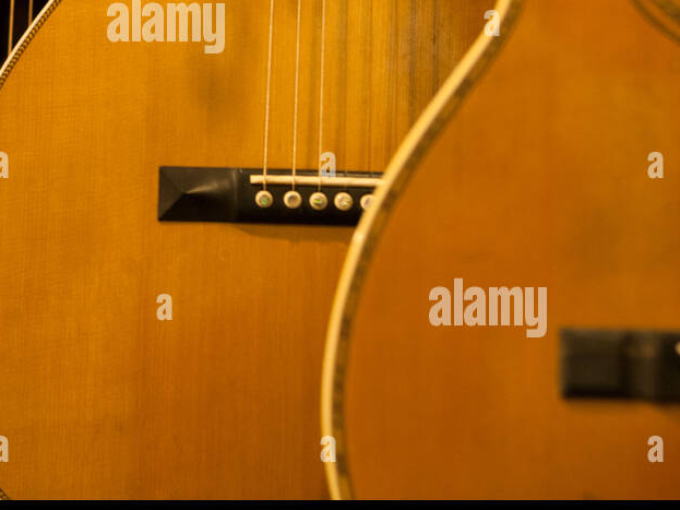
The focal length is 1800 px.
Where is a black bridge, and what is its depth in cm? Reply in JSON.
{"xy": [261, 197], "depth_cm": 80.2}
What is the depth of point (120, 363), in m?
0.79
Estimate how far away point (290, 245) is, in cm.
80.2
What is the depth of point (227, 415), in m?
0.79
